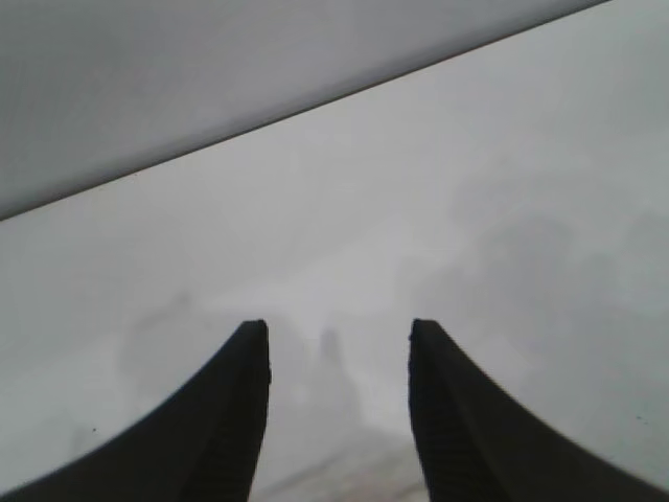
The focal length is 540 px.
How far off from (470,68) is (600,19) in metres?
0.10

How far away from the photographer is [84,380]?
0.800 feet

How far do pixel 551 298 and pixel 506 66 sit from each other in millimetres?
150

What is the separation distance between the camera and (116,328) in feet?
0.84

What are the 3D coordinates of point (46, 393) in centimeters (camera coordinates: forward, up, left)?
(24.0, -6.9, 13.0)

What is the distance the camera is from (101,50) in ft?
0.93

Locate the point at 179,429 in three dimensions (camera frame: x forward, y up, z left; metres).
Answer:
(0.078, -0.027, 0.023)

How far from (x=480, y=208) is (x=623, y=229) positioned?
0.08 metres

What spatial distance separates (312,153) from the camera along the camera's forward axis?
302 mm

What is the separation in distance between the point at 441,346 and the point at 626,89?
0.949ft

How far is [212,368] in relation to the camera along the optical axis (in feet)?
0.32

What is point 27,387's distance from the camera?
241 mm

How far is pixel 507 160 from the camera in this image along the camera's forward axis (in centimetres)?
29.8

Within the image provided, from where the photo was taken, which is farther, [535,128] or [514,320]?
[535,128]

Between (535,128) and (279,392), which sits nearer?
(279,392)

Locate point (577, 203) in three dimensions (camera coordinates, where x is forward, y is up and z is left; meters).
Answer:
(0.289, 0.019, -0.126)

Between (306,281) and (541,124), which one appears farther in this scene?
(541,124)

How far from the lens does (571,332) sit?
0.856ft

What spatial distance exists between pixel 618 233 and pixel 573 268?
0.04m

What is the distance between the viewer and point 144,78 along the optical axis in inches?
12.21

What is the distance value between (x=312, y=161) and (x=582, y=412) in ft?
0.60
